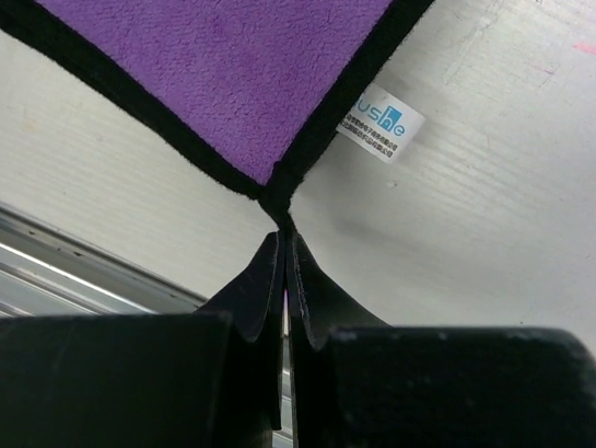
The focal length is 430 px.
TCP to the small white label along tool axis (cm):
4.7
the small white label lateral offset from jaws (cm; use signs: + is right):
3.8
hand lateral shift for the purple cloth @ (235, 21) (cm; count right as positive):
-1.8
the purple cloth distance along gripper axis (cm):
6.5
